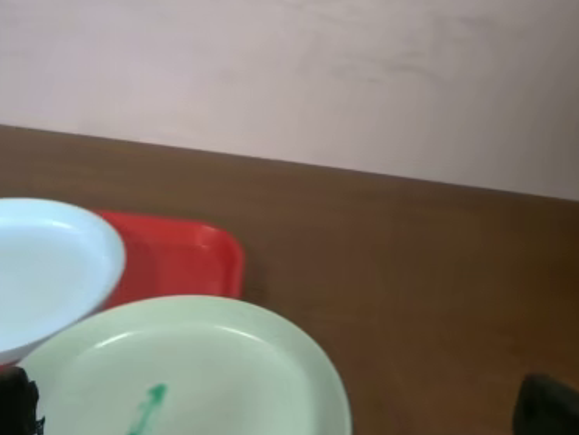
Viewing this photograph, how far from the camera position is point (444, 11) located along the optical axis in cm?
54.2

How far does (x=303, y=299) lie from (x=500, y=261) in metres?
0.212

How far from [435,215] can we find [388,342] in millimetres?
226

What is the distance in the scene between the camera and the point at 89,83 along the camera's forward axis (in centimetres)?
59.3

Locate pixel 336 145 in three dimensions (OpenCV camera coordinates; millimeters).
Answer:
(57, -89, 620)

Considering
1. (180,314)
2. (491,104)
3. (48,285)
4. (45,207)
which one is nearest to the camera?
(180,314)

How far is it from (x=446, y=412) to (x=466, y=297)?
0.438 ft

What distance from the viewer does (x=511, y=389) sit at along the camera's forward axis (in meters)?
0.346

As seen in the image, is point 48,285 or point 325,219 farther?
point 325,219

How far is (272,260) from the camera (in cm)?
44.0

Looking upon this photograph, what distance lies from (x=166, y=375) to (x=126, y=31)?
42.1cm

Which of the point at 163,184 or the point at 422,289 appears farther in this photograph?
the point at 163,184

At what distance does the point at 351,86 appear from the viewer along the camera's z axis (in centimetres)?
58.4

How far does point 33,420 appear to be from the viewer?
9.4cm

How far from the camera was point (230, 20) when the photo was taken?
1.817ft

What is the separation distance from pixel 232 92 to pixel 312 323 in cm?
32.5

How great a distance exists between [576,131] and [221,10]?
1.431ft

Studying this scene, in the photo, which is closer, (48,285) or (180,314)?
(180,314)

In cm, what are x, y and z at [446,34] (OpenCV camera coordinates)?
(17.1, -20.0, 55.3)

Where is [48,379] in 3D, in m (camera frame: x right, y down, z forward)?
(-0.135, 0.091, 0.278)

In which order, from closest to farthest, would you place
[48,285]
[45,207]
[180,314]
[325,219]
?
[180,314] < [48,285] < [45,207] < [325,219]

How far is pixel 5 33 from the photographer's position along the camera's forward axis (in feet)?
1.863

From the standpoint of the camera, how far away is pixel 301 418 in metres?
0.270
